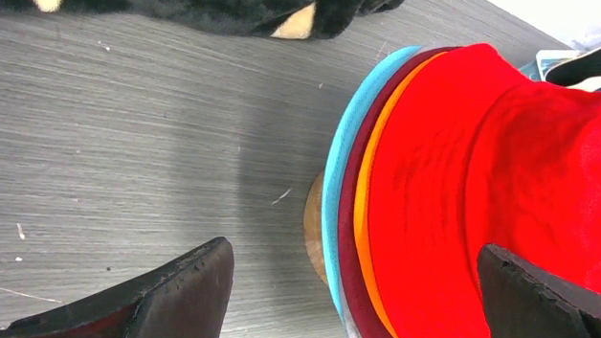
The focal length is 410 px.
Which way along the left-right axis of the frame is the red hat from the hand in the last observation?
Right
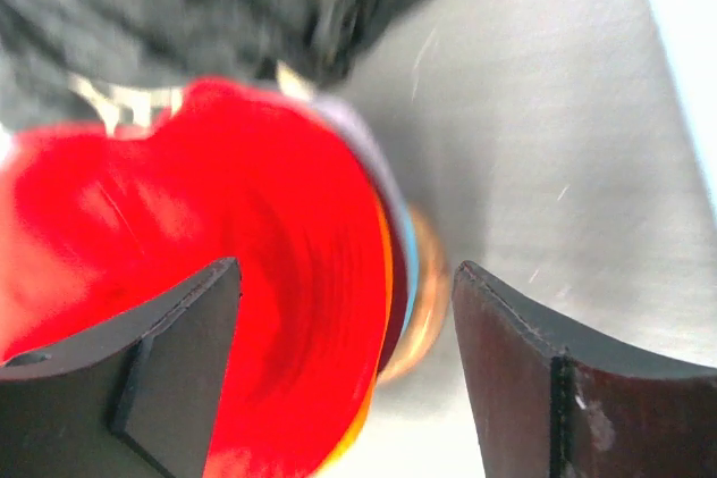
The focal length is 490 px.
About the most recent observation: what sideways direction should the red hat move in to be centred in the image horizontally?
Right
